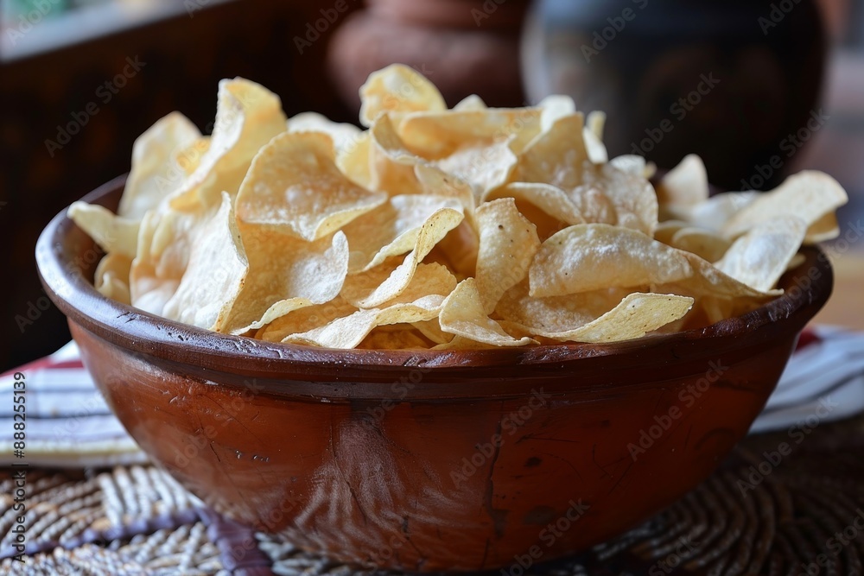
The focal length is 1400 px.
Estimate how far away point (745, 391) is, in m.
0.47
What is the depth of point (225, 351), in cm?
42.7
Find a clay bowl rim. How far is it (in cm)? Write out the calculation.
Pixel: (392, 363)
Endpoints: (60, 308), (797, 332)
Apparent size = √((797 - 60)² + (332 - 308)²) = 737 px
True size ≈ 22.7 cm
Depth = focal length · true size / apparent size = 1400 · 22.7 / 737 = 43.1 cm
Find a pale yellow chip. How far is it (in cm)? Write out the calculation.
Pixel: (603, 262)
Endpoints: (532, 263), (684, 258)
Apparent size = √((684 - 532)² + (263 - 258)²) = 152 px
True size ≈ 5.1 cm
Depth = focal length · true size / apparent size = 1400 · 5.1 / 152 = 47.0 cm
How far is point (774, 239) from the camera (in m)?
0.51
